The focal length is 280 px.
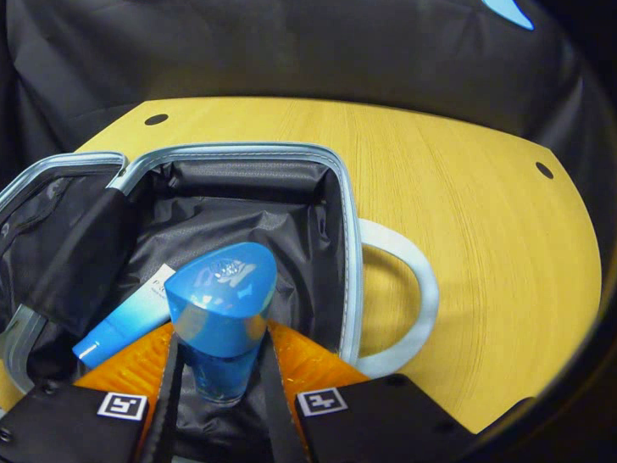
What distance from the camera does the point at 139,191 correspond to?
0.879 ft

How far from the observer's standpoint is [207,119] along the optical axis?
477 millimetres

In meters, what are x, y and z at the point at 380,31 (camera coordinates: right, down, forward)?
(0.201, -0.444, 0.407)

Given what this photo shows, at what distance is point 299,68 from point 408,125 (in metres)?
0.265

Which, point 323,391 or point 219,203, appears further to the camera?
point 219,203

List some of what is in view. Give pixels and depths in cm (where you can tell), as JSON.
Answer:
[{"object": "table", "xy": [481, 194]}, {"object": "suitcase", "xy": [185, 160], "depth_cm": 28.1}, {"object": "bottle", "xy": [219, 304], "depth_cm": 8.4}, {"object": "pale handle", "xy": [430, 296]}, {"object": "tube", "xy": [130, 317], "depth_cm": 17.8}]

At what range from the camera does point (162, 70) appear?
463mm

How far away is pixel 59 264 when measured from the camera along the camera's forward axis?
15.8cm

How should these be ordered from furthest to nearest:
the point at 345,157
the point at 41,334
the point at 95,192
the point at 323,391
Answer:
the point at 345,157 > the point at 95,192 > the point at 41,334 > the point at 323,391

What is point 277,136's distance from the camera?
0.441m

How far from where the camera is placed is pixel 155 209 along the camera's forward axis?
30.0 cm

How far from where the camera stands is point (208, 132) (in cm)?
44.0

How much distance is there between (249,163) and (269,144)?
3.3 cm

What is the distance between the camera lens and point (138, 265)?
24.0 centimetres

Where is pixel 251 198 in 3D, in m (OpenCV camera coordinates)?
(-0.067, -0.044, 0.314)

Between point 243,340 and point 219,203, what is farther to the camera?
point 219,203

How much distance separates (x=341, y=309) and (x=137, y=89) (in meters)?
0.719

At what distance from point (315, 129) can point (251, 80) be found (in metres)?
0.218
